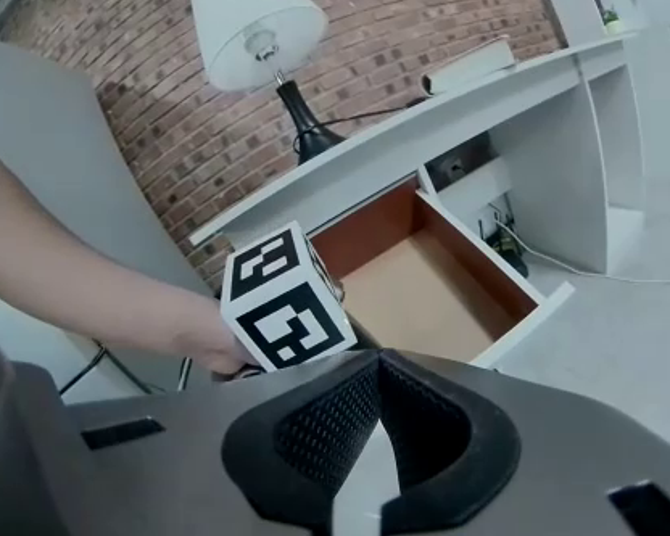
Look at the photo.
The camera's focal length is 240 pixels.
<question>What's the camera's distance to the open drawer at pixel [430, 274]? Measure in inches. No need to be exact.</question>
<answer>approx. 16 inches</answer>
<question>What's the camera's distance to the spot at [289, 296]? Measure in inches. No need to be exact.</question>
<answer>approx. 6 inches</answer>
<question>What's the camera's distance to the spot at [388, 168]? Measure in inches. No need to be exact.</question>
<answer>approx. 14 inches</answer>
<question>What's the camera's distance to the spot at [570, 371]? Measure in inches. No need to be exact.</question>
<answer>approx. 18 inches</answer>
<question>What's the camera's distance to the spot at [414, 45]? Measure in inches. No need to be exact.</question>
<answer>approx. 26 inches</answer>
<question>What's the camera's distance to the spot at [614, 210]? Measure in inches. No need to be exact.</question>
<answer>approx. 21 inches</answer>
